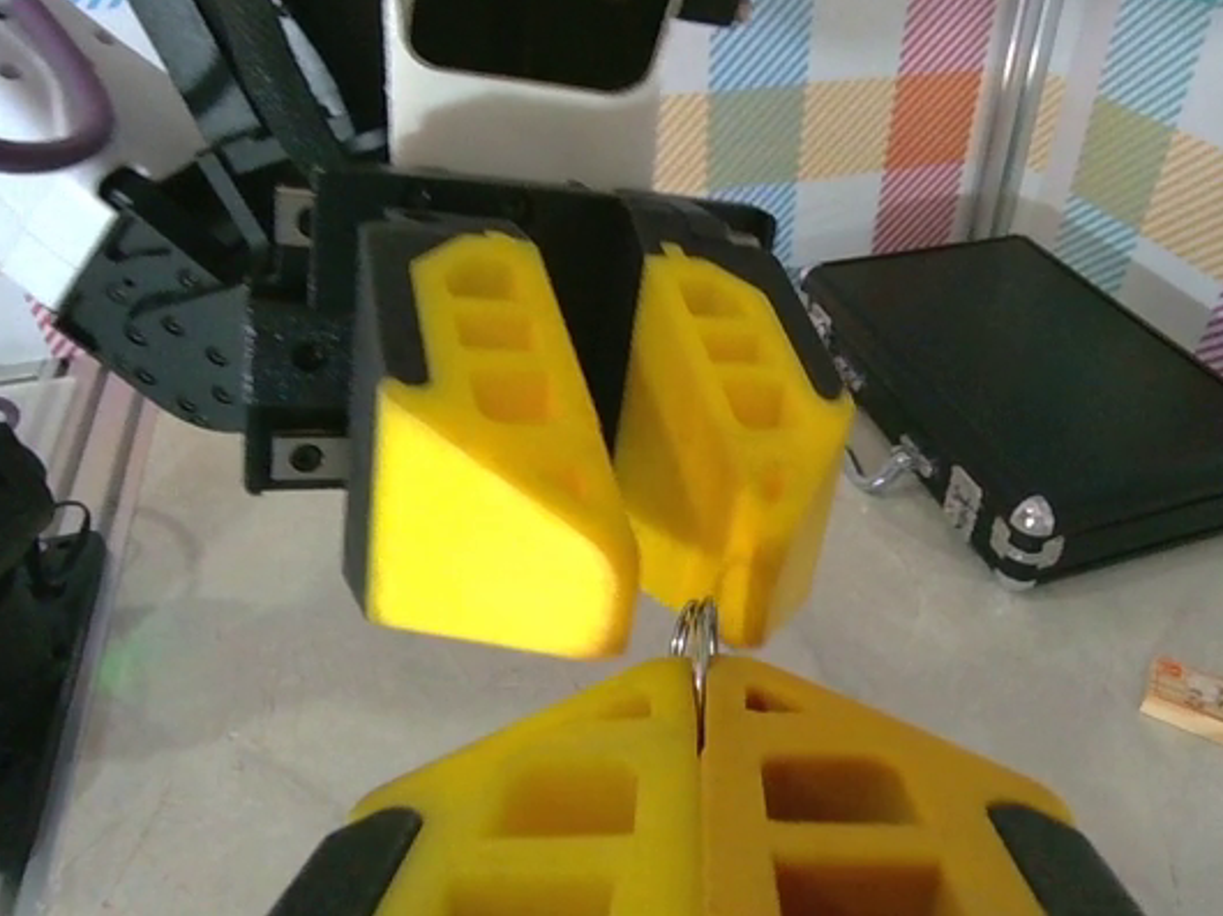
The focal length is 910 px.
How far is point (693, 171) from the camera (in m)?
0.77
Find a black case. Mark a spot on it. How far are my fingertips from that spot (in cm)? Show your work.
Where the fingertips would meet: pixel (700, 711), depth ≈ 9.3 cm
Black case: pixel (1074, 441), depth ≈ 51.7 cm
Ahead = object depth − fingertip depth = 51.7 − 9.3 = 42.4 cm
Right of the fingertips ≈ 22.1 cm
Down from the fingertips ≈ 0.6 cm
Total distance = √(ahead² + right² + down²) = √(42.4² + 22.1² + 0.6²) = 47.8 cm
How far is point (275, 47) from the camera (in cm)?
19.5
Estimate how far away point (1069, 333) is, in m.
0.61
